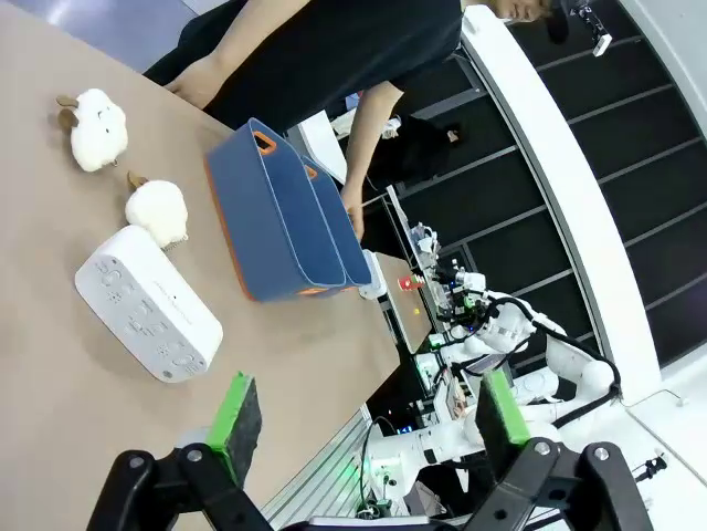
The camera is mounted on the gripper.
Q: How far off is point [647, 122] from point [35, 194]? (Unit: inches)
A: 199 inches
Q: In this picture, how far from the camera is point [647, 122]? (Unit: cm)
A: 343 centimetres
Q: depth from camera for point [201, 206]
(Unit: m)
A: 0.53 metres
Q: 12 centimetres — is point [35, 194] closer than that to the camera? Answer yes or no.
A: No
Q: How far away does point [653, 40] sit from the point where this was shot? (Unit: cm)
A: 308 centimetres
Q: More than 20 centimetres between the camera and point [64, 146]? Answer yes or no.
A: Yes
